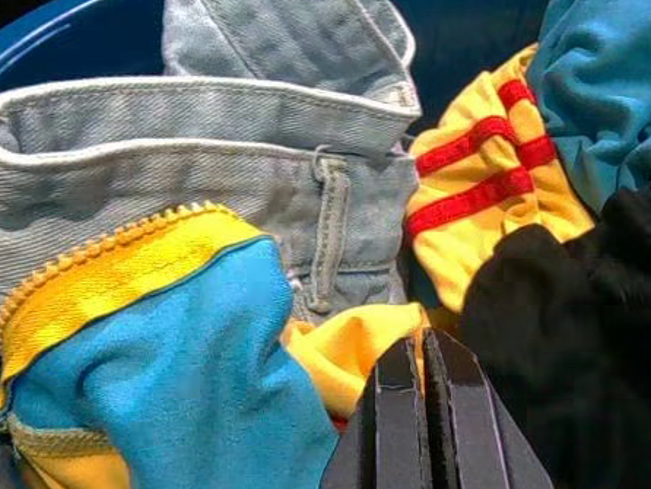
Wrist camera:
Report the point-to-point distance between the surface at column 275, row 333 and the turquoise-and-yellow garment at pixel column 167, row 371.
Looks like 2.6 cm.
Report the point-to-point distance between the surface at column 177, row 13 and the surface at column 165, row 378.
Looks like 12.0 cm.
Report the point-to-point distance between the surface at column 35, row 294 and the surface at column 548, row 391.
Looks like 13.1 cm.
Report the point-to-point distance between the surface at column 399, row 130 and the surface at column 254, row 121.
Looks like 5.3 cm.
